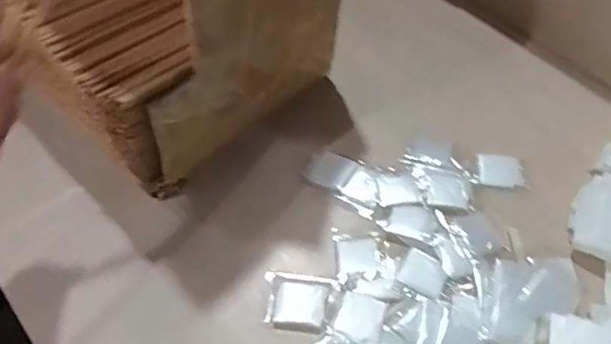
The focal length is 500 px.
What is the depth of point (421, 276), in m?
0.44
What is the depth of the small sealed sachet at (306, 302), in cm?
43.4
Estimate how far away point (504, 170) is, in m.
0.51
